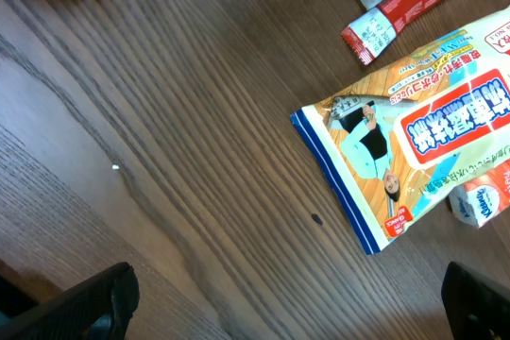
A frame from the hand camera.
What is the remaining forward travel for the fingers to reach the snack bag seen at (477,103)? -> The remaining forward travel before the fingers are even with the snack bag seen at (477,103) is 6.4 in.
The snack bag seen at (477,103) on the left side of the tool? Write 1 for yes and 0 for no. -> 0
